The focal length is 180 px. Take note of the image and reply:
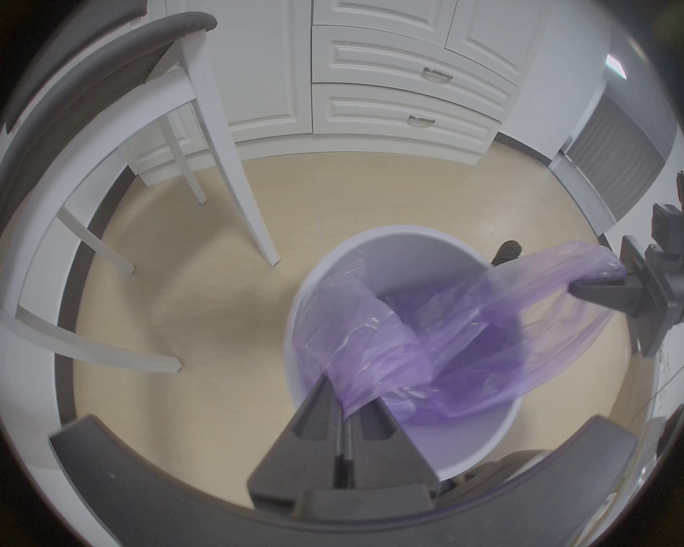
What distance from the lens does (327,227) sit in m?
0.476

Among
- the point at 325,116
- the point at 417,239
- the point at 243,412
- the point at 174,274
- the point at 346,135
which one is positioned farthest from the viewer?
the point at 346,135

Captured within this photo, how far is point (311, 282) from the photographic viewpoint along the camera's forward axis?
0.139 metres

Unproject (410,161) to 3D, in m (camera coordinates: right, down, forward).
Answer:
(0.283, -0.464, 0.661)

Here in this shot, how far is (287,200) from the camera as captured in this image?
51.4 cm

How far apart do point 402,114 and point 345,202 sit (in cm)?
41.3

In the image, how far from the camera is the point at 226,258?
418 mm

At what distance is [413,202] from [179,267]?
28.02 inches

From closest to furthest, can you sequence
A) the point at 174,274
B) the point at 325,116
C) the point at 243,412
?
the point at 243,412, the point at 174,274, the point at 325,116

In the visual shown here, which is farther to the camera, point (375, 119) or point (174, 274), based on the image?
point (375, 119)

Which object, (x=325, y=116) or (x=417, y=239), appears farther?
(x=325, y=116)

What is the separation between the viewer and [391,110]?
0.496 meters

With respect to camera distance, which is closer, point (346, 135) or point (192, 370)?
point (192, 370)

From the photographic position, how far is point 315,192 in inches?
21.07

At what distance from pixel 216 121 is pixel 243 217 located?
156mm

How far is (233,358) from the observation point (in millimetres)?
321

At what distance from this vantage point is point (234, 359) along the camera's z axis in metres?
0.320

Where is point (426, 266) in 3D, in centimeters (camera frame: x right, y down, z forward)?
(10.1, -0.9, 20.7)

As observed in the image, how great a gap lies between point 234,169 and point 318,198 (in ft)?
1.135

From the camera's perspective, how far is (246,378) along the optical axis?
30.7 cm

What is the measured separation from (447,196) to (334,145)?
0.462 m

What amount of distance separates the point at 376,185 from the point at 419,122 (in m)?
0.328

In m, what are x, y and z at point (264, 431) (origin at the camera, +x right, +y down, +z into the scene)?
(-0.144, 0.294, 0.265)
